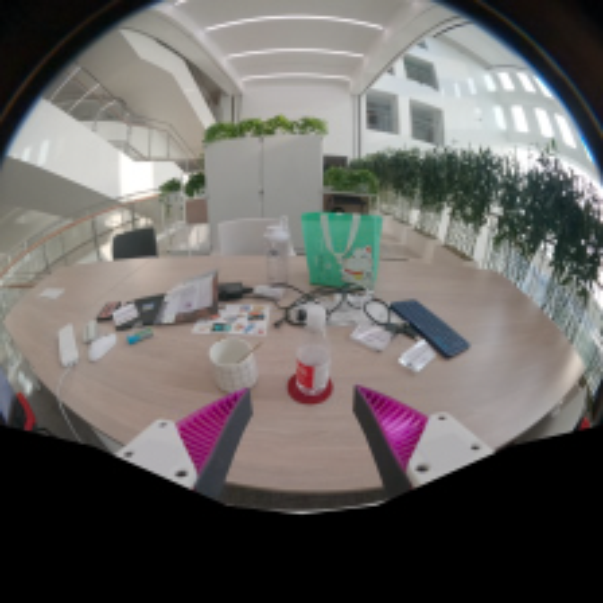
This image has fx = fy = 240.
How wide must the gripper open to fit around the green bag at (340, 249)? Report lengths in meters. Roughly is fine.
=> 0.24 meters
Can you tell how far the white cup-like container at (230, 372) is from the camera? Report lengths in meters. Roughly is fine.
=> 0.39 meters
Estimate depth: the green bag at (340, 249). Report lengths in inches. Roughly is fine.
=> 29 inches
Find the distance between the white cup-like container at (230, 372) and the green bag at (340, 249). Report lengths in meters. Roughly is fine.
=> 0.52 meters
